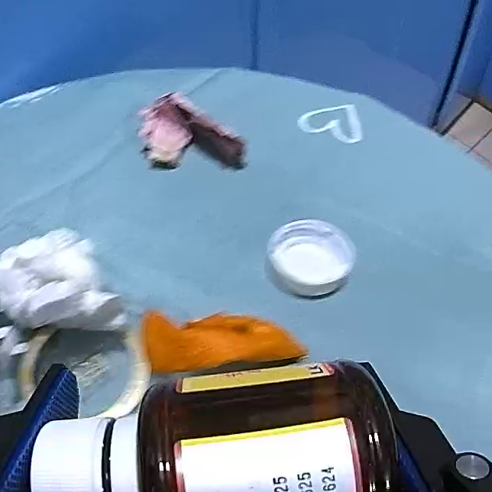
Moving the white crumpled tissue @ (54, 280) over to the brown pill bottle @ (265, 470) requires a horizontal shift in the frame to the right.
the white crumpled tissue @ (54, 280) is the destination; in depth from the camera, the pink wrapper @ (180, 135) goes closer
toward the brown pill bottle @ (265, 470), the camera-relative depth direction for the white lid @ (310, 257): closer
If the robot picked up the white crumpled tissue @ (54, 280), it would carry it to the white lid @ (310, 257) by moving it to the right in the frame.
Horizontal move in the image needed to bring the pink wrapper @ (180, 135) to the white lid @ (310, 257): right.
Toward the brown pill bottle @ (265, 470), the white crumpled tissue @ (54, 280) must move in the image in this vertical direction: down.
